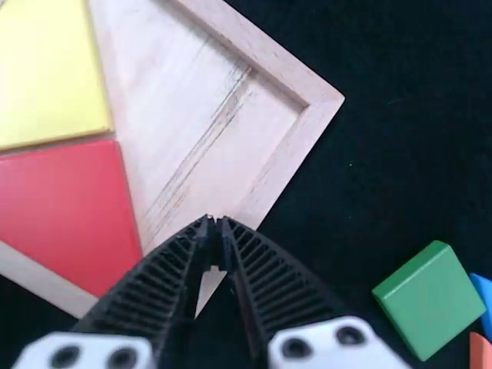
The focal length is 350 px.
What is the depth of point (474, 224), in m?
0.147
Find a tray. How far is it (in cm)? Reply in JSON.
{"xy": [231, 115], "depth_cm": 13.5}
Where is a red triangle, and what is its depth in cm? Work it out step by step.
Position in the image: (62, 208)
Edges: (53, 147), (77, 285)
Apparent size = √((77 − 53)² + (285 − 147)²) = 140 px
True size ≈ 4.9 cm
Depth = focal length × true size / apparent size = 350 × 4.9 / 140 = 12.3 cm
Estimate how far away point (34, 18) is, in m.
0.118
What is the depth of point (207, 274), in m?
0.134
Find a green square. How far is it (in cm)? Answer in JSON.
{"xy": [430, 300], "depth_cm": 13.8}
